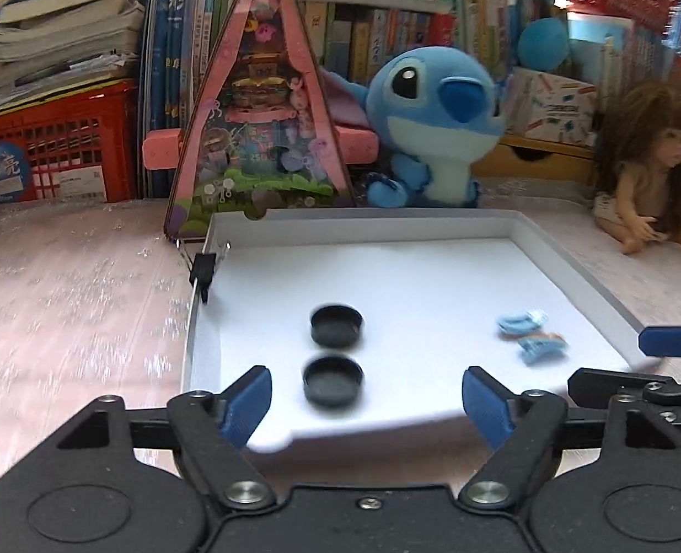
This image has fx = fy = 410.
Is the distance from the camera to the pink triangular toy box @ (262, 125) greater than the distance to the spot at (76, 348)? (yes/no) yes
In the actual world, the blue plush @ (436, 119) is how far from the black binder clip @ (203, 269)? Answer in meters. about 0.243 meters
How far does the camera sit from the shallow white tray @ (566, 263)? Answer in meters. about 0.328 meters
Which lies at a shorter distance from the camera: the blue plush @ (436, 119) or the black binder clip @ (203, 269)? the black binder clip
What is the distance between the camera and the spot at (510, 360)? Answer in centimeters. about 25.6 centimeters
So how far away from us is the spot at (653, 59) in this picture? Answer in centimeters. about 47.3 centimeters
